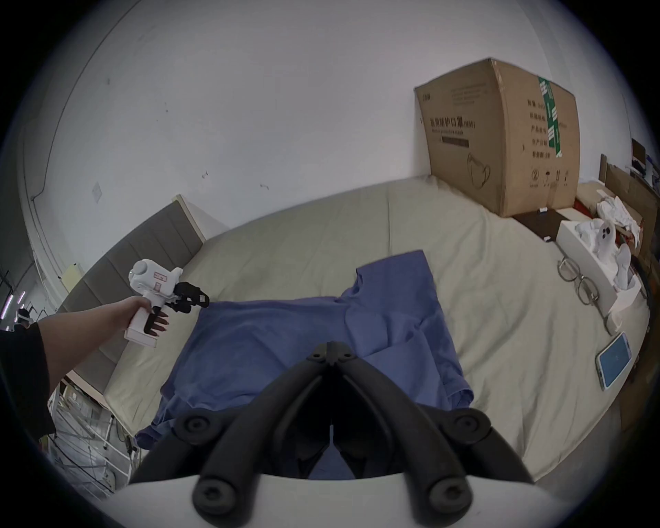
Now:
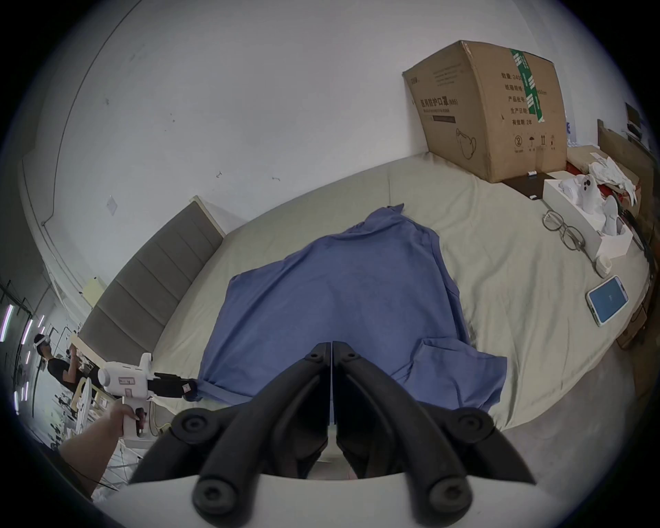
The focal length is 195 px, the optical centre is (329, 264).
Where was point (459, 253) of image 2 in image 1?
[471, 306]
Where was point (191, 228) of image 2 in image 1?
[169, 230]
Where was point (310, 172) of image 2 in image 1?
[302, 183]
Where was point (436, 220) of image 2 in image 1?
[444, 260]
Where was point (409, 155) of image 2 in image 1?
[410, 176]
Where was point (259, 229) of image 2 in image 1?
[240, 241]
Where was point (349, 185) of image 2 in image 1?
[343, 203]
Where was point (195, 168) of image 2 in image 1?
[182, 165]
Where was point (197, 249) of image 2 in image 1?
[173, 253]
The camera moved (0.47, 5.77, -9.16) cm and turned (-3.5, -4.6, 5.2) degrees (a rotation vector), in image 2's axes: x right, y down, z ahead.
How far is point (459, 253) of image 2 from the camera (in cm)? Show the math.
Same point in image 1: (471, 306)
Lens distortion: too large to triangulate
Estimated depth ~ 36.2 cm
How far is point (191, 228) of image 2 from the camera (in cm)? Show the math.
Same point in image 1: (169, 230)
Lens distortion: too large to triangulate
Estimated depth ~ 104.2 cm
